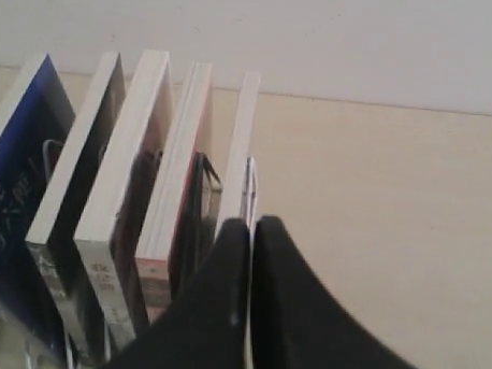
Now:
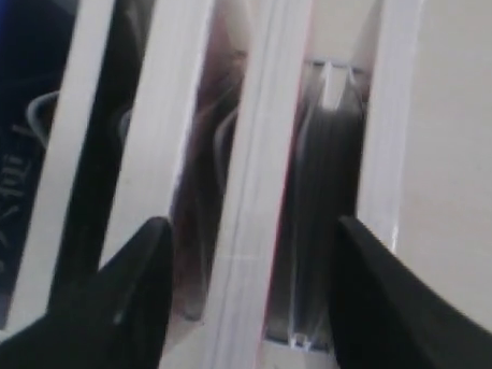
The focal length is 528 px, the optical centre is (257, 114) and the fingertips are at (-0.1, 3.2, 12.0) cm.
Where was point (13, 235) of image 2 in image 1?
[14, 224]
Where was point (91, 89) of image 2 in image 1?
[88, 128]
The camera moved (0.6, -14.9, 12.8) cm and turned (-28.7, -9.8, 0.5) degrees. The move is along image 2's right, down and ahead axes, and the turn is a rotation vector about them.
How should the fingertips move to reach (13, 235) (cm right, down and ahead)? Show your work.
Same point in image 1: (14, 224)
Lens distortion: small
Without the rotation = (14, 224) rotated by (28.7, 9.8, -0.5) degrees = (114, -44)
Shift in y = -44 - 235 = -279 px
Pixels from centre = -44 - 114 = -158 px
Depth = (focal length * move down - pixels from centre * move ahead) / shift = (528 * (-14.9) - (-158) * 12.8) / (-279) = (-7867.2 - (-2022.4)) / (-279) = -5844.8 / (-279) = 20.9 cm
Right of the camera ≈ -9.6 cm
Down from the camera ≈ 4.7 cm
Offset = (right, down, depth) - fingertips = (-9.6, 4.7, 20.9) - (-0.1, 3.2, 12.0) = (-9.5, 1.5, 8.9) cm
If I closed now, would that point be between the fingertips? no
